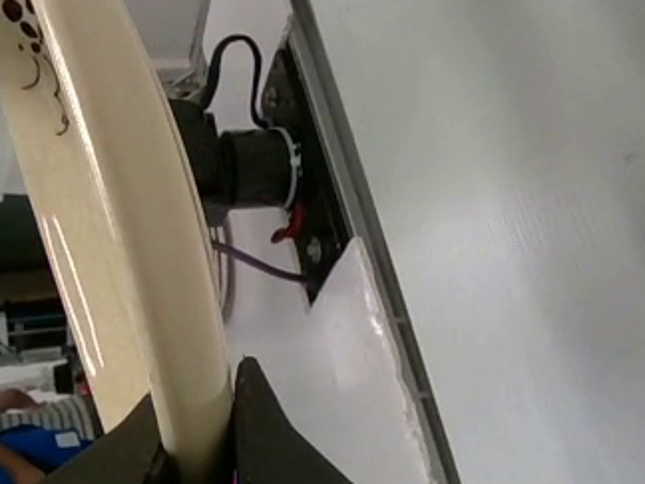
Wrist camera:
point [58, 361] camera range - 310.4cm
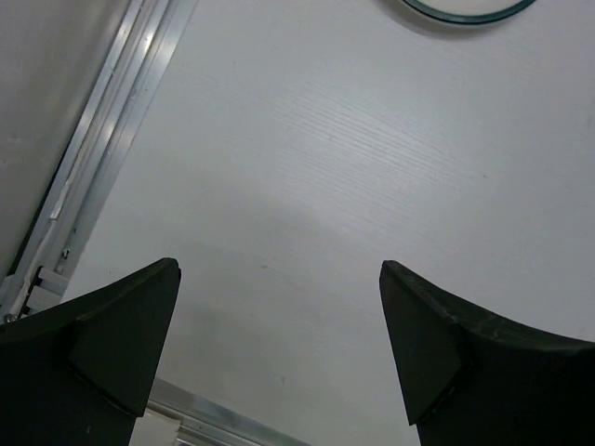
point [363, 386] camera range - 33.3cm
